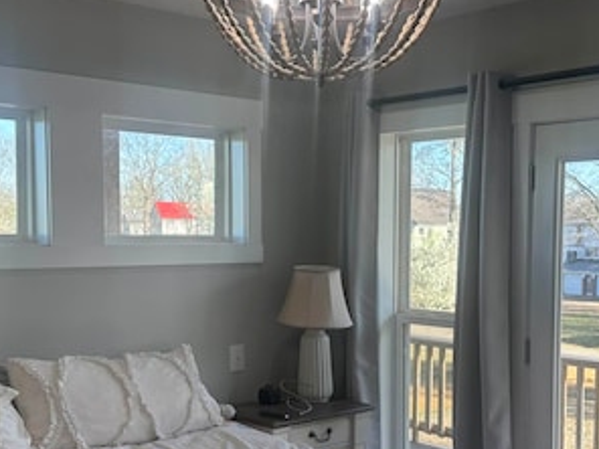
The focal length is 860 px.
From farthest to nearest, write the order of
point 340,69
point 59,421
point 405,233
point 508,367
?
point 405,233
point 508,367
point 59,421
point 340,69

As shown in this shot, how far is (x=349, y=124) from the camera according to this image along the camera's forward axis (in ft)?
13.4

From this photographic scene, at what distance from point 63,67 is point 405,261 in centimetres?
179

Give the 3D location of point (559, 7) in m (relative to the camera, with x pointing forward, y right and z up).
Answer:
(3.40, 1.02, 0.85)

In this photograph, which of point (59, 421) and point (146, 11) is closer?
point (59, 421)

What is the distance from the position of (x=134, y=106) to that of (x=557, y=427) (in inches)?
85.0

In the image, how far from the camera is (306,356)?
3.88 metres

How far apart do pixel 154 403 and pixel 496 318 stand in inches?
54.7

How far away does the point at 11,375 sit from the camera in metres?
3.06

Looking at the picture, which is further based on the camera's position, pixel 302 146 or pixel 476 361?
pixel 302 146

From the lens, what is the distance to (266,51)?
2.06m

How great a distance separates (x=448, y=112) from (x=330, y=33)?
1.89m

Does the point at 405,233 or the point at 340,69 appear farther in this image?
the point at 405,233

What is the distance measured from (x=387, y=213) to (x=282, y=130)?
0.64 m

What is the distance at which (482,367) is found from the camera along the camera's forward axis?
3443mm

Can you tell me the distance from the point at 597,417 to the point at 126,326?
1.93 meters

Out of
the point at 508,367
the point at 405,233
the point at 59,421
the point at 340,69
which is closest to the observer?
the point at 340,69

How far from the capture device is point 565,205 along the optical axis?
3.36 metres

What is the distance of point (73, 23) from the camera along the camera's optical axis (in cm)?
345

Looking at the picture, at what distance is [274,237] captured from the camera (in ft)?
13.4

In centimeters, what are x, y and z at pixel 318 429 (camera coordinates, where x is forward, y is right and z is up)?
(368, 8, -89)

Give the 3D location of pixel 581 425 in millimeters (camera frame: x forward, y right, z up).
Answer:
(3312, 1110, -792)

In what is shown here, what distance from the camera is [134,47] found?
3.63 m
